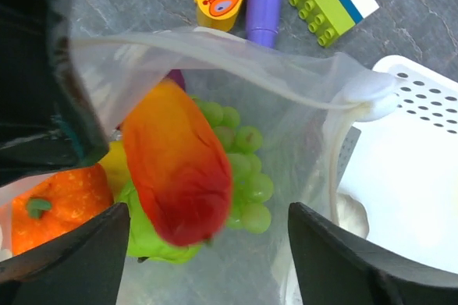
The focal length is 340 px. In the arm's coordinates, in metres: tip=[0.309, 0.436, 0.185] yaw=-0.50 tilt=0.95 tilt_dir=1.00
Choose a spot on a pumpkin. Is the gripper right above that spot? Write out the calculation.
Pumpkin: pixel (69, 198)
Spot straight below the gripper: (205, 206)
Offset right in the picture ≈ -0.082 m
Offset up in the picture ≈ 0.003 m
Picture right, in the arm's axes = (cos(yaw), sin(yaw)) = (cos(-0.50), sin(-0.50)) = (0.878, -0.479)
Picture up, in the arm's axes = (-sin(yaw), cos(yaw)) = (0.479, 0.878)
Move = offset right × picture right + offset up × picture up = -0.082 × (0.878, -0.479) + 0.003 × (0.479, 0.878) = (-0.071, 0.042) m
New position = tip + move = (0.309, 0.436) + (-0.071, 0.042) = (0.238, 0.478) m
Distance to move = √((-0.071)² + 0.042²) = 0.082 m
Lined up (within 0.02 m)? 0.082 ≥ 0.02, so no
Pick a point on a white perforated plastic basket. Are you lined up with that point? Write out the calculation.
White perforated plastic basket: pixel (453, 138)
Spot straight below the gripper: (205, 206)
Offset right in the picture ≈ 0.253 m
Offset up in the picture ≈ 0.058 m
Picture right, in the arm's axes = (cos(yaw), sin(yaw)) = (cos(-0.50), sin(-0.50)) = (0.878, -0.479)
Picture up, in the arm's axes = (-sin(yaw), cos(yaw)) = (0.479, 0.878)
Move = offset right × picture right + offset up × picture up = 0.253 × (0.878, -0.479) + 0.058 × (0.479, 0.878) = (0.250, -0.070) m
New position = tip + move = (0.309, 0.436) + (0.250, -0.070) = (0.559, 0.366) m
Distance to move = √(0.250² + (-0.070)²) = 0.260 m
Lined up (within 0.02 m)? 0.260 ≥ 0.02, so no
